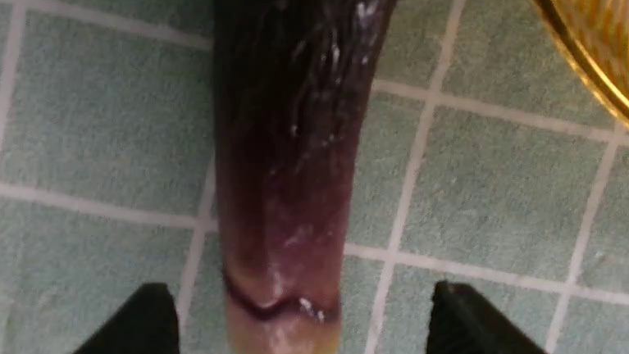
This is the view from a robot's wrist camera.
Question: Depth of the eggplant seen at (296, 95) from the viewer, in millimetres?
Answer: It's roughly 136 mm from the lens.

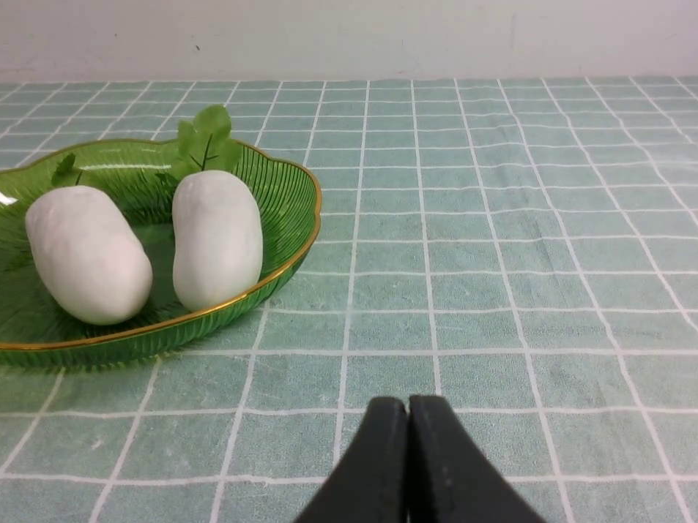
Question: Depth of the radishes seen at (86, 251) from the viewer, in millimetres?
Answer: It's roughly 360 mm from the lens.

